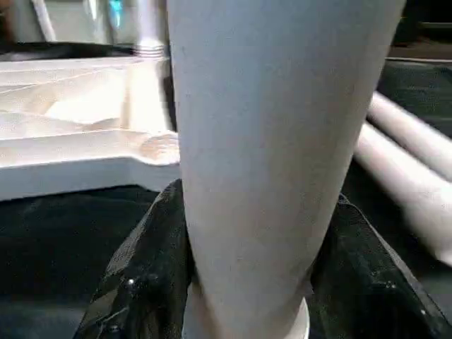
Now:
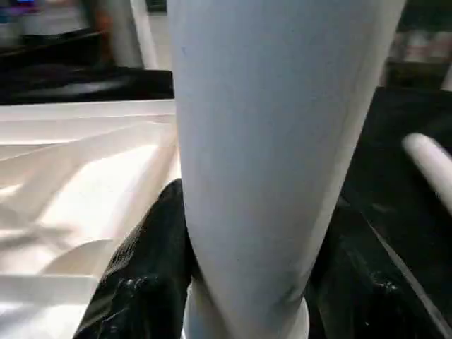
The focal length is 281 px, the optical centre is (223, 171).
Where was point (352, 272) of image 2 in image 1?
on the gripper
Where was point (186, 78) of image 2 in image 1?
on the gripper
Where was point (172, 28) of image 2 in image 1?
on the gripper
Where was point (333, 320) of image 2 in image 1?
on the gripper
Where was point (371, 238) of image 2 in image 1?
on the gripper
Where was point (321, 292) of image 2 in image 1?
on the gripper
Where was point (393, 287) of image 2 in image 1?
on the gripper
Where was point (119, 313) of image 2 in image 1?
on the gripper
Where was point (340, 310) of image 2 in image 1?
on the gripper
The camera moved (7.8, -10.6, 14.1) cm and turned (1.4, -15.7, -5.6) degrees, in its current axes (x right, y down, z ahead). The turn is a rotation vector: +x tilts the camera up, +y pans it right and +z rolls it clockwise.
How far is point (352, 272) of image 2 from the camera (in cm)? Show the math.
In image 1: it moves with the camera, so can't triangulate
Depth by eye ≈ 6.1 cm
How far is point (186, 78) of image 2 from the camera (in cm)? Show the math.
In image 1: it moves with the camera, so can't triangulate
Depth by eye ≈ 4.9 cm
